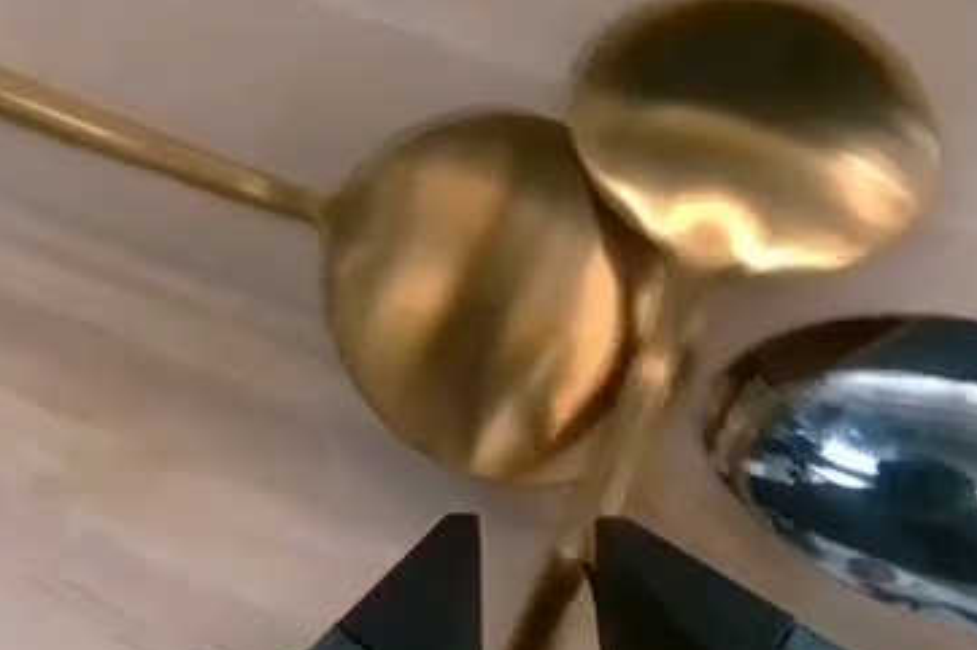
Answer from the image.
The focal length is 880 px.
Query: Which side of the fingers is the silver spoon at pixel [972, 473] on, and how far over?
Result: 5 cm right, roughly.
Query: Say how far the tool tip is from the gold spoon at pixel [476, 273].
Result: It's 4 cm.
